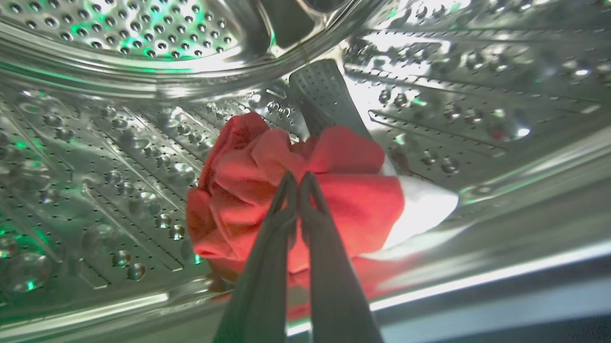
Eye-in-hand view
Estimate the camera's range to the point at (339, 18). [millimeters] No need to be exact. Don't use digits. Two hundred eighty millimetres.
Compute the depth of the point at (318, 33) in camera coordinates. [millimeters] No need to be exact. Don't use digits. Two hundred ninety-six millimetres.
The point at (318, 33) from the point at (339, 18), distance? [millimeters] No need to be exact. Don't use digits. Thirty millimetres.
